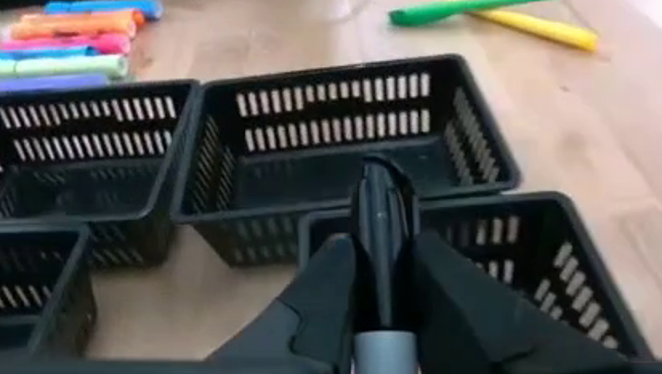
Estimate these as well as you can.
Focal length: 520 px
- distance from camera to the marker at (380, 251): 3.8 inches
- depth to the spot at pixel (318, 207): 8.8 inches
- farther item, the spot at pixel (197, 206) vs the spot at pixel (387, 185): The spot at pixel (197, 206)
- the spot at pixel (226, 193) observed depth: 11.6 inches
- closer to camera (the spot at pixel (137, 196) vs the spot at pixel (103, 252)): The spot at pixel (103, 252)
